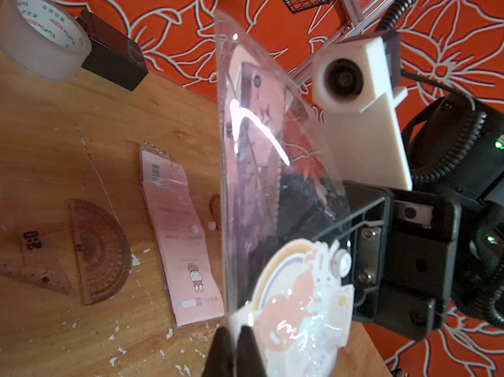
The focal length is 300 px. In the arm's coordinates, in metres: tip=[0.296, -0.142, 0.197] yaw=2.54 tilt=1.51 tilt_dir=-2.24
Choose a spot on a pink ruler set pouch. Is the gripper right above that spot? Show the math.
Pink ruler set pouch: pixel (192, 288)
Going straight down, the gripper lands: below the image
Error right in the image ≈ 0.105 m
Error up in the image ≈ 0.173 m
Image right, in the arm's axes = (cos(yaw), sin(yaw)) = (cos(2.54), sin(2.54)) = (-0.824, 0.566)
Image up, in the arm's axes = (-sin(yaw), cos(yaw)) = (-0.566, -0.824)
Move = error right × image right + error up × image up = 0.105 × (-0.824, 0.566) + 0.173 × (-0.566, -0.824) = (-0.184, -0.083) m
New position = tip + move = (0.296, -0.142) + (-0.184, -0.083) = (0.112, -0.225) m
Length of the move = √((-0.184)² + (-0.083)²) = 0.202 m
Lined up (within 0.02 m)? 0.202 ≥ 0.02, so no
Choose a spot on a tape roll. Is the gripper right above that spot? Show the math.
Tape roll: pixel (40, 37)
Going straight down, the gripper lands: below the image
Error right in the image ≈ -0.178 m
Error up in the image ≈ 0.309 m
Image right, in the arm's axes = (cos(yaw), sin(yaw)) = (cos(2.54), sin(2.54)) = (-0.824, 0.566)
Image up, in the arm's axes = (-sin(yaw), cos(yaw)) = (-0.566, -0.824)
Move = error right × image right + error up × image up = -0.178 × (-0.824, 0.566) + 0.309 × (-0.566, -0.824) = (-0.028, -0.355) m
New position = tip + move = (0.296, -0.142) + (-0.028, -0.355) = (0.268, -0.497) m
Length of the move = √((-0.028)² + (-0.355)²) = 0.356 m
Lined up (within 0.02 m)? 0.356 ≥ 0.02, so no
